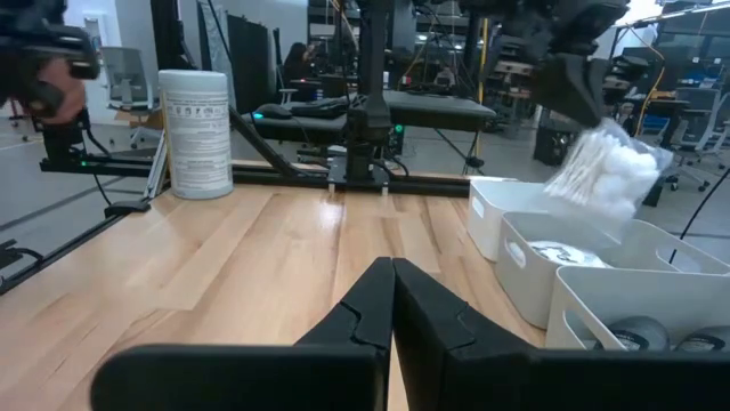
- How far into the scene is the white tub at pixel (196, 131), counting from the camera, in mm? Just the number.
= 601
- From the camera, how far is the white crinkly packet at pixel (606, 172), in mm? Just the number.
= 387
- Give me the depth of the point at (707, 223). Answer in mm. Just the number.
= 2756
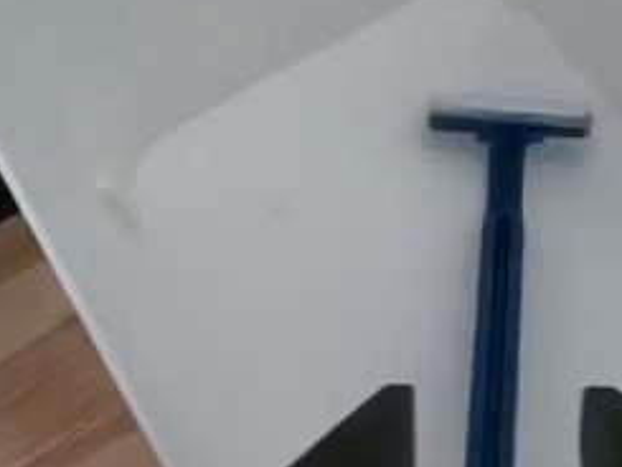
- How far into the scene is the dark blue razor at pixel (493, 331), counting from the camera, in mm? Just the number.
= 182
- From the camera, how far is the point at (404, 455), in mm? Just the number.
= 86
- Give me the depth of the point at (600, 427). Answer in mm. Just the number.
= 89
